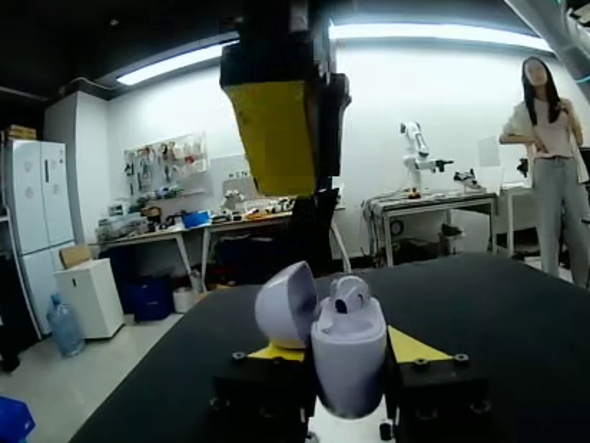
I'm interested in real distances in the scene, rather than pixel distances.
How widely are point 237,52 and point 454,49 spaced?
3.792 meters

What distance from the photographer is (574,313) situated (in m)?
0.264

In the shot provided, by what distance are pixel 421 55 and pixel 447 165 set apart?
1355 mm

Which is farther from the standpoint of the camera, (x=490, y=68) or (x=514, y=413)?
(x=490, y=68)

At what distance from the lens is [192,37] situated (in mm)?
2762

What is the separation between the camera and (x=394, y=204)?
7.168 ft

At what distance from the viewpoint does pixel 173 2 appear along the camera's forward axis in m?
2.439

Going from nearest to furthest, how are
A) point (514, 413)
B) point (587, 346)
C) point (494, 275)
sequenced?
1. point (514, 413)
2. point (587, 346)
3. point (494, 275)

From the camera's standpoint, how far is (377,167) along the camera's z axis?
2.964m

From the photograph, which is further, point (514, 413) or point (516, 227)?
point (516, 227)

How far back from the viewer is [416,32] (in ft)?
8.088

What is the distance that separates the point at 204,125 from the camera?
10.435 feet

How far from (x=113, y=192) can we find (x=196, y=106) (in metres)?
1.520

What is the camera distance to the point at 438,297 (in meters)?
0.450

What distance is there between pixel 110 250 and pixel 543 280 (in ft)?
11.370

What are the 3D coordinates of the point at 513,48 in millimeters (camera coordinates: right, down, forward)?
(2665, -2271, 2633)

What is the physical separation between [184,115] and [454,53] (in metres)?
3.224

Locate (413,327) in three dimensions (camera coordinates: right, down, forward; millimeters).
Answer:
(157, 148, 375)

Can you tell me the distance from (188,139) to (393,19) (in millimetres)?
2517

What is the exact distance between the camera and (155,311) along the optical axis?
2457mm

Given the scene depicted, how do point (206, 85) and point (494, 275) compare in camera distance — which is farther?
point (206, 85)

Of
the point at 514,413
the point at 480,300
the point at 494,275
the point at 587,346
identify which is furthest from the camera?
the point at 494,275

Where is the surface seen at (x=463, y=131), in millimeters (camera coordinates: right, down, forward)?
(1789, -995, 2804)
